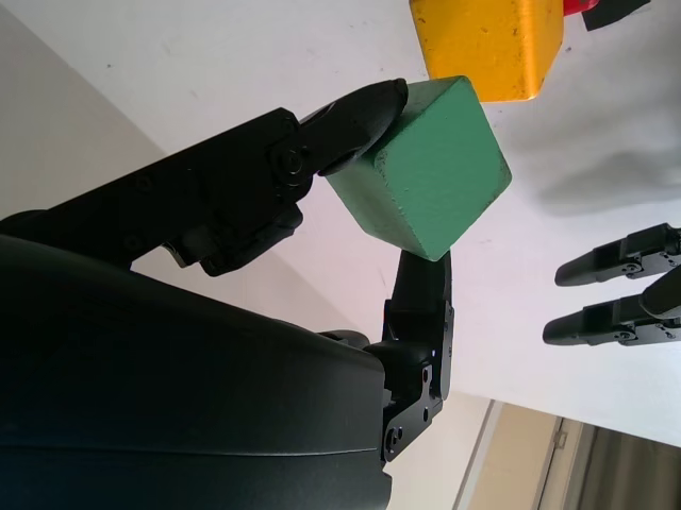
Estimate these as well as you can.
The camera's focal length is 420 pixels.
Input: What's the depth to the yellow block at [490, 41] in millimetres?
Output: about 161 mm
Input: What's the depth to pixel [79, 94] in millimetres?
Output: about 574 mm
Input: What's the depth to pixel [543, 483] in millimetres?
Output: about 1825 mm
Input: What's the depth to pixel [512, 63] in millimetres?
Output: about 163 mm
